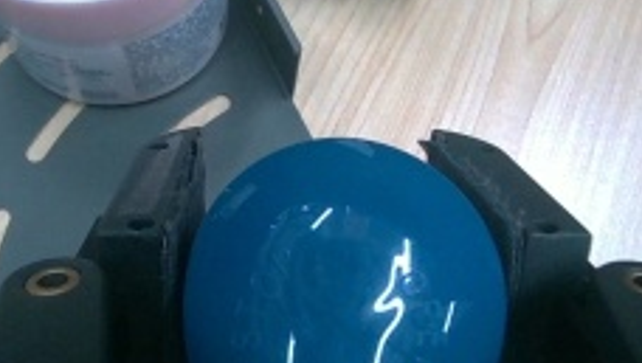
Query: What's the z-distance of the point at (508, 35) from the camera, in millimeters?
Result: Roughly 273mm from the viewpoint.
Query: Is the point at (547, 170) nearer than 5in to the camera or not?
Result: No
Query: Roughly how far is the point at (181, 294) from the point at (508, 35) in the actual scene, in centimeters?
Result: My estimate is 22.7cm.
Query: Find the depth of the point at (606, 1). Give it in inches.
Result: Close to 11.3in.
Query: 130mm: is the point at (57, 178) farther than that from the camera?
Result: Yes
